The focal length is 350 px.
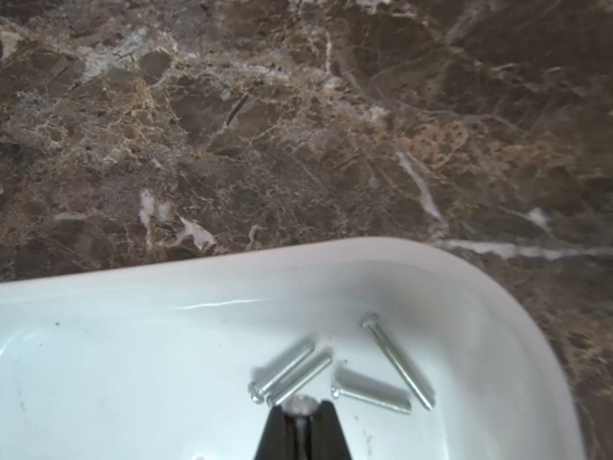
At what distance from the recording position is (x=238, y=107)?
170mm

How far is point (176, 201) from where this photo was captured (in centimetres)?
16.8

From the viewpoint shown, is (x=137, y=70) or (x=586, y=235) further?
(x=137, y=70)

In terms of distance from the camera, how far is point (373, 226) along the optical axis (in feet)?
0.526

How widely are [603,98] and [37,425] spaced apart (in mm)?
295

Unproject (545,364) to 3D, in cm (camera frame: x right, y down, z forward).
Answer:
(6.0, 3.1, 8.9)

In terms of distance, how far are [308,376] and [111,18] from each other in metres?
0.196

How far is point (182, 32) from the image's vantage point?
17.5 centimetres

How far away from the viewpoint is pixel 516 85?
0.526ft

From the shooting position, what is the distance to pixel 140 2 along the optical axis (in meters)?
0.178

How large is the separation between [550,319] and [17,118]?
10.79 inches

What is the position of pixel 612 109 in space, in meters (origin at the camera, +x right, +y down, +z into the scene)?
(0.134, -0.049, 0.157)

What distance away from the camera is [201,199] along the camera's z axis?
0.549 feet

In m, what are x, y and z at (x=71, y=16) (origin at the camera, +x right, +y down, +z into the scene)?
(-0.126, -0.107, 0.181)

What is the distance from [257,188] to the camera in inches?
6.53

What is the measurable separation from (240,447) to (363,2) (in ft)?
0.662

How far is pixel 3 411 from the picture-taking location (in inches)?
6.44

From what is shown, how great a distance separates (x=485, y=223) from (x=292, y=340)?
0.098 metres

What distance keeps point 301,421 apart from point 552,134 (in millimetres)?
155
